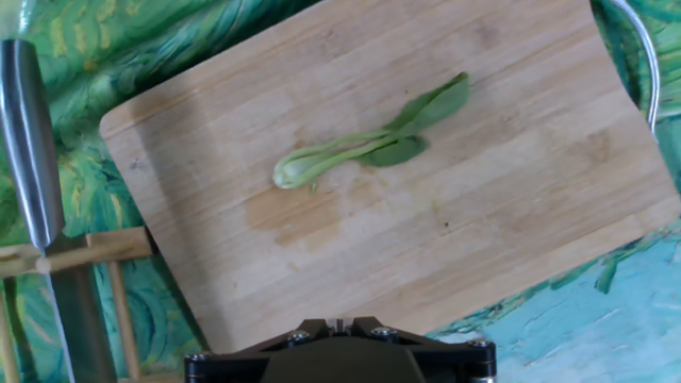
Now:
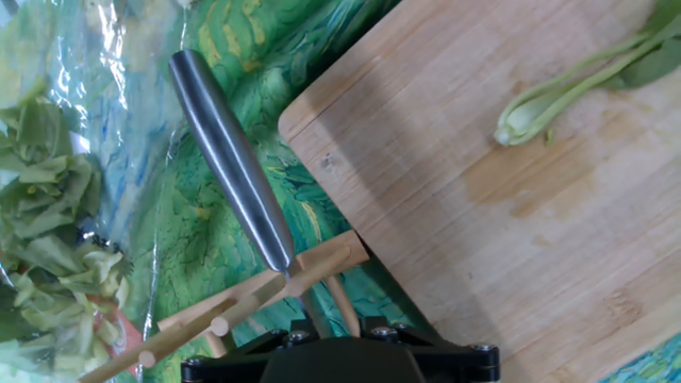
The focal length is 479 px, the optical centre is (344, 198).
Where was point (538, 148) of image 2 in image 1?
[304, 195]
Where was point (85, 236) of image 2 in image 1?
out of view
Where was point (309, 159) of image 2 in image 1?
[120, 158]
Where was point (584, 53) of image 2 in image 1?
[350, 132]
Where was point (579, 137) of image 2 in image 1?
[335, 193]
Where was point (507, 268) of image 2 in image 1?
[263, 283]
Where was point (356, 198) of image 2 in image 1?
[154, 202]
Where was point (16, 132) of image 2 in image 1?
out of view
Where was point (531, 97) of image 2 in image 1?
[304, 155]
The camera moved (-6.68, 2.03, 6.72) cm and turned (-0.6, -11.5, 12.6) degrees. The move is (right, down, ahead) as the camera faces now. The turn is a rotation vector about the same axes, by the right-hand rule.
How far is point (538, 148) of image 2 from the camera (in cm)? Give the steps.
Match in image 1: (304, 195)
Lens distortion: small
Corrected for the turn = (304, 195) rotated by (0.6, 11.5, -12.6) degrees = (399, 188)
Disparity in x = 399 - 538 = -139 px
Pixels from centre = 399 - 344 = 55 px
Depth = (focal length * move right - pixels from centre * move ahead) / disparity = (479 * (-6.68) - 55 * 6.72) / (-139) = (-3199.72 - 369.6) / (-139) = -3569.32 / (-139) = 25.7 cm
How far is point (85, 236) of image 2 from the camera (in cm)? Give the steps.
Match in image 1: out of view, so can't triangulate
Depth by eye ≈ 34.7 cm
